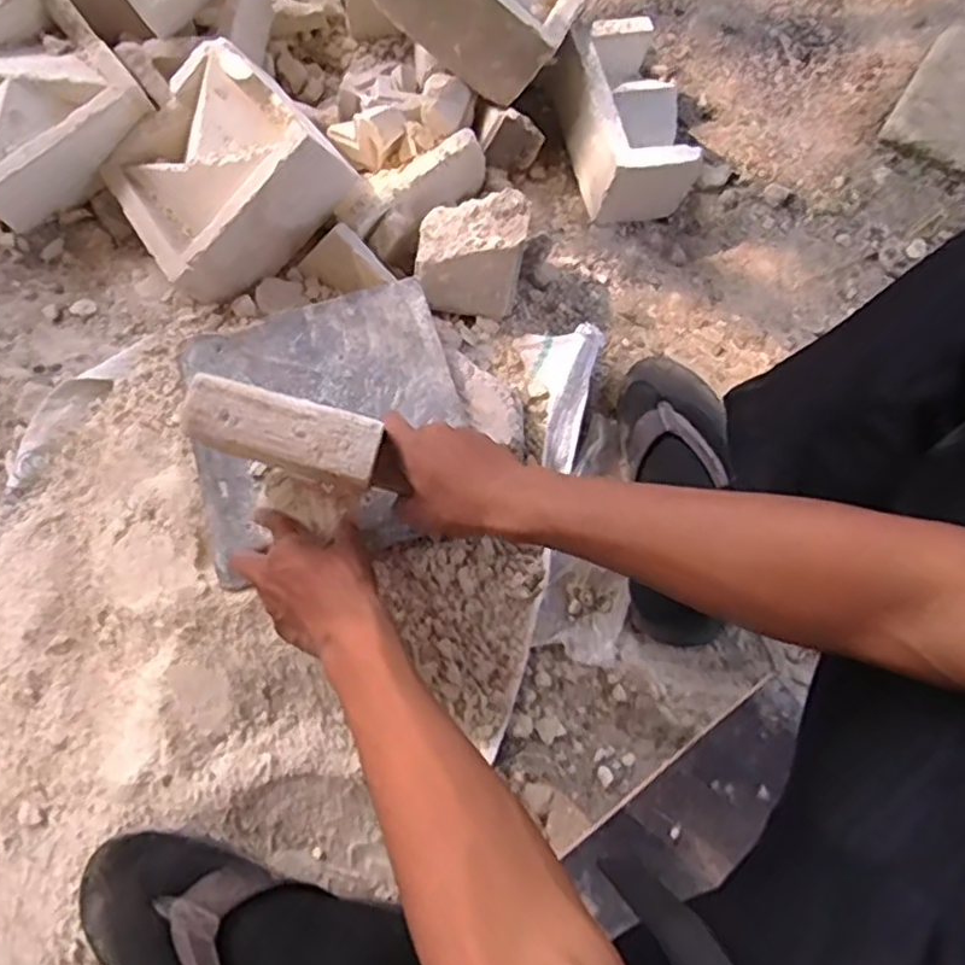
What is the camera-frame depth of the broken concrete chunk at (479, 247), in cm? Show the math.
Edges: (496, 191), (496, 321)
Physical size across the view ≈ 13.5 cm
Size in pixels = 321 - 191 = 130 px
Focal length ≈ 750 px
Distance from the camera = focal length * physical size / size in pixels = 750 * 13.5 / 130 = 77.9 cm
